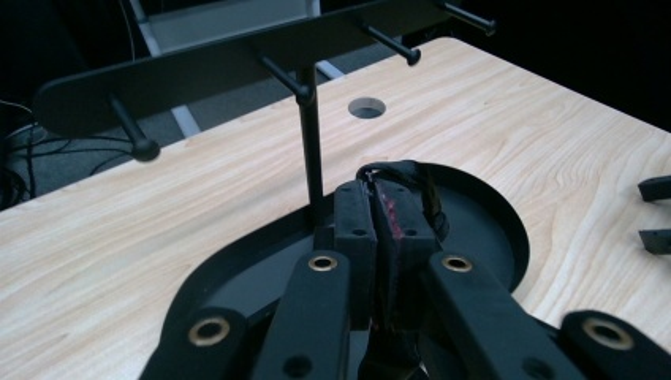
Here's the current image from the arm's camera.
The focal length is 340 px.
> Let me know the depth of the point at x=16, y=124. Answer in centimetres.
146.6 centimetres
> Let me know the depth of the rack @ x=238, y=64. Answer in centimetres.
15.9 centimetres
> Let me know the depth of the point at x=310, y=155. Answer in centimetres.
23.5 centimetres
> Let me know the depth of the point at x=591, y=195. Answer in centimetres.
34.4 centimetres
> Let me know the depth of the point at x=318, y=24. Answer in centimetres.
17.2 centimetres
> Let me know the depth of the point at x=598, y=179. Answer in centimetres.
35.8 centimetres
